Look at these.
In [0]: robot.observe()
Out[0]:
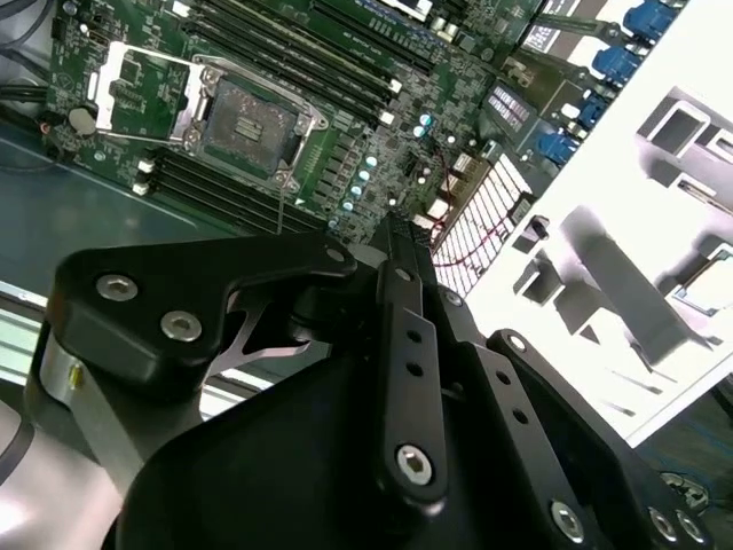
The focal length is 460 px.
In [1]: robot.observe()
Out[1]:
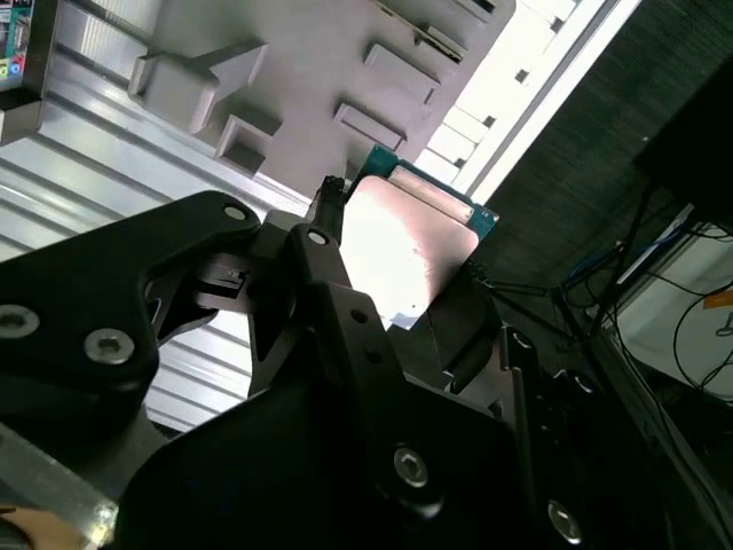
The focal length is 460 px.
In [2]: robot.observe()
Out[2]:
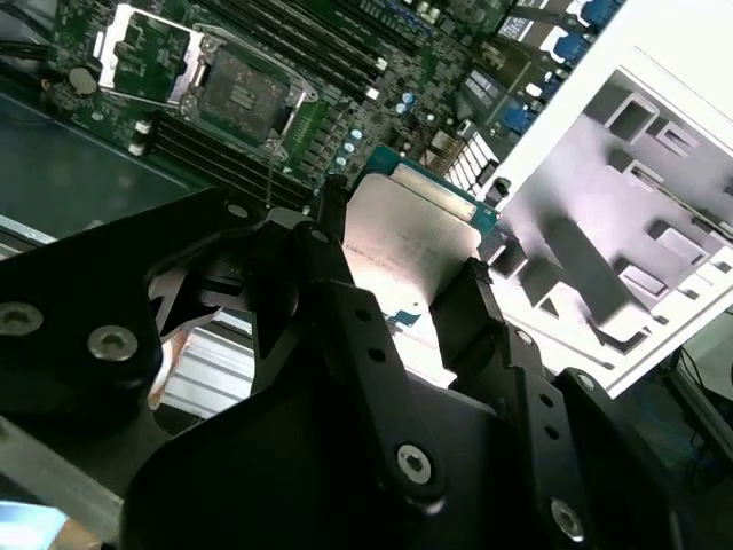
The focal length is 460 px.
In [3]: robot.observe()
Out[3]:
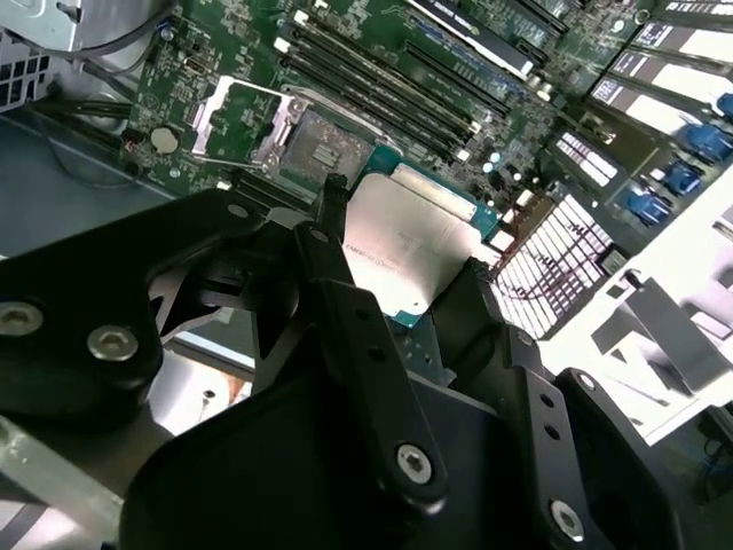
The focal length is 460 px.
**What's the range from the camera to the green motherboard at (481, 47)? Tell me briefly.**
Somewhere near 249 mm.

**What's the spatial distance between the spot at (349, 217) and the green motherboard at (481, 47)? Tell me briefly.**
Looks like 168 mm.

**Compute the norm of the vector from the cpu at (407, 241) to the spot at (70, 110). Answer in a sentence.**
They're about 333 mm apart.

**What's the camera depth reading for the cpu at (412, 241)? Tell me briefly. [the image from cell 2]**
Roughly 142 mm from the viewpoint.

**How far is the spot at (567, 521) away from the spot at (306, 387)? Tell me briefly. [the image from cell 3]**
Roughly 44 mm.

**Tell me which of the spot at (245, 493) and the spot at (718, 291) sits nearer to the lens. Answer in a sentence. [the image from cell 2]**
The spot at (245, 493) is in front.

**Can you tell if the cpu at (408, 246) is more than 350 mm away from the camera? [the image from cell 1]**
no

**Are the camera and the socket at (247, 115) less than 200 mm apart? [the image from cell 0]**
no

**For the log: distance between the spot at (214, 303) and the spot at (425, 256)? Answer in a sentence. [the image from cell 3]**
I'd say 70 mm.

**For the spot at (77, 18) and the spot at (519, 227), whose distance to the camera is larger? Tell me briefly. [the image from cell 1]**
the spot at (519, 227)

